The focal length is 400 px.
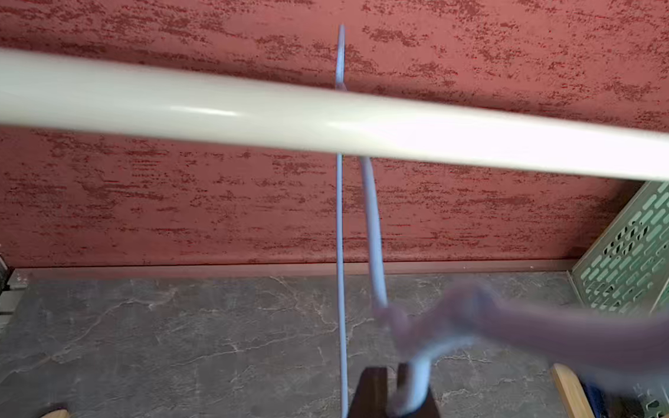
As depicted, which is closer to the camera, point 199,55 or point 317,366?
point 199,55

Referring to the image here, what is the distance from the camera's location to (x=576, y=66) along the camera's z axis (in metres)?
0.40

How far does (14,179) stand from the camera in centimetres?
47.8

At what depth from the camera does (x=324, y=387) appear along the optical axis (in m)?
0.51

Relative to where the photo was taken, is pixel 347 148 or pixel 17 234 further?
pixel 17 234

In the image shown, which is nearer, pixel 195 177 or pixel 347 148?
pixel 347 148

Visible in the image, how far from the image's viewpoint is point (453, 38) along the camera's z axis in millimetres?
369

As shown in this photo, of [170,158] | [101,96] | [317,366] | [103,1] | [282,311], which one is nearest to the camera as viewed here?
[101,96]

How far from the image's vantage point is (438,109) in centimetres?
8.8

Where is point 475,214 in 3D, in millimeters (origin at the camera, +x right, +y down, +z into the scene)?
(215, 7, 583)

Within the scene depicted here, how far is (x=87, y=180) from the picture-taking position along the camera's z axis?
0.49 metres

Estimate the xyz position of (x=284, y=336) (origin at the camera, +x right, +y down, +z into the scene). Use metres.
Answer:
(-0.058, 0.147, 0.540)

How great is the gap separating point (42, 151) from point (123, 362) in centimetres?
23.0

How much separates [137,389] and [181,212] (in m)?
0.18

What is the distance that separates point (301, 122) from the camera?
8.6 cm

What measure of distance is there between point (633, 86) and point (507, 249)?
31.5 cm

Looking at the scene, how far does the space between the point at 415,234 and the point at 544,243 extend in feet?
0.80

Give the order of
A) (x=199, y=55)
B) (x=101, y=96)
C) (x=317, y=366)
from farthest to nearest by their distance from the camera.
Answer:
(x=317, y=366), (x=199, y=55), (x=101, y=96)

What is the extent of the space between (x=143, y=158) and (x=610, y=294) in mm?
640

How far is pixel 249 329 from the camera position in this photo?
0.54 m

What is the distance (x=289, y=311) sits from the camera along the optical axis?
0.56 metres

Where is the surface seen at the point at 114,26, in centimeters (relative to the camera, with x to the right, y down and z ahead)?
(-18.5, -14.8, 35.5)
